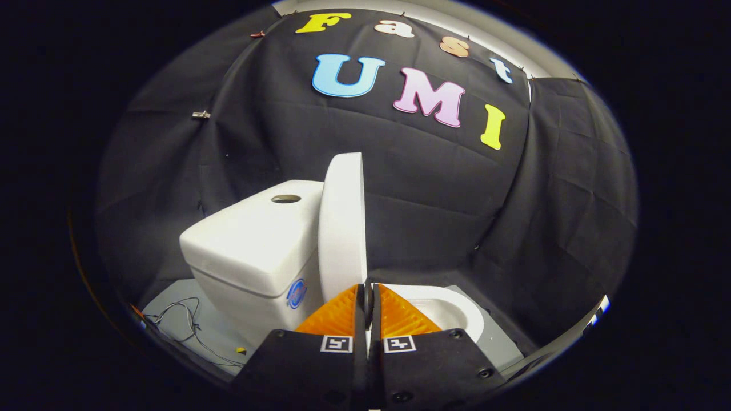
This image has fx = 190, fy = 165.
**Which lies at the greater depth: the point at (272,152) or the toilet lid near (343,228)?**
Checking the point at (272,152) against the toilet lid near (343,228), the farther from the camera turns out to be the point at (272,152).

**Estimate the true distance between the point at (389,251) and the toilet lid near (343,228). Give it in cm.**
The point at (389,251) and the toilet lid near (343,228) are 88.4 centimetres apart.

**Give me the depth of the point at (219,246). Give it in cm.**
By my estimate, the point at (219,246) is 11.8 centimetres from the camera.

